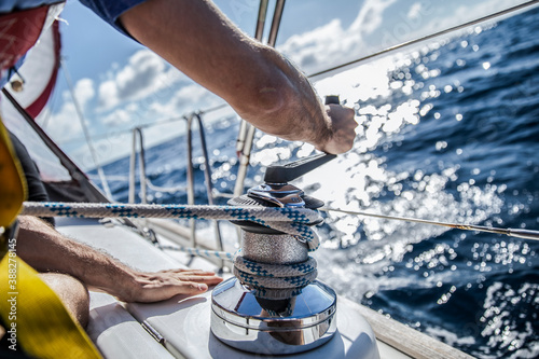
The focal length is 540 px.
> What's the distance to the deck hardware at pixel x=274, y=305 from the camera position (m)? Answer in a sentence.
The depth is 0.608 m.
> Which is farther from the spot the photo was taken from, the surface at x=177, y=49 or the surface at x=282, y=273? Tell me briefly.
Probably the surface at x=282, y=273.
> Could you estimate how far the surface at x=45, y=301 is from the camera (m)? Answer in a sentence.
It's 0.494 m away.
